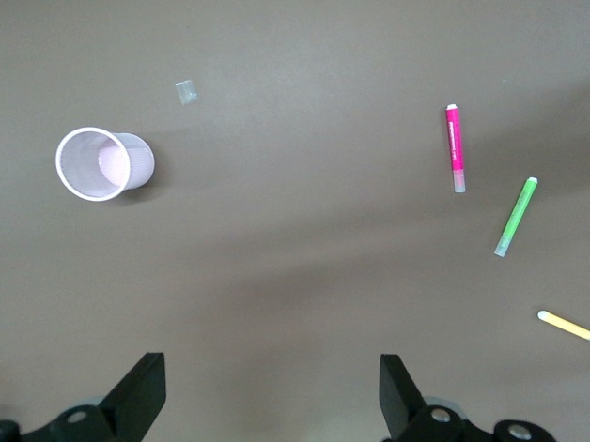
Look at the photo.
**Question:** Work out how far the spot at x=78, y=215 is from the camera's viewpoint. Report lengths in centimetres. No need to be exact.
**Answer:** 55 cm

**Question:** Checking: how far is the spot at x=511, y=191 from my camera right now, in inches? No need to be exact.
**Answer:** 22 in

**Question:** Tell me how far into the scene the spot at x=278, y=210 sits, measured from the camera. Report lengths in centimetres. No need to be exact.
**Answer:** 55 cm

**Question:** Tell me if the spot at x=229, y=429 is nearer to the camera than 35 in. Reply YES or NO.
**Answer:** YES

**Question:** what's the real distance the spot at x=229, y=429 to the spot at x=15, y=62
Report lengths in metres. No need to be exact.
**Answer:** 0.66 m

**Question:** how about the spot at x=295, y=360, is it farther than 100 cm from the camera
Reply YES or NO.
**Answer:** NO

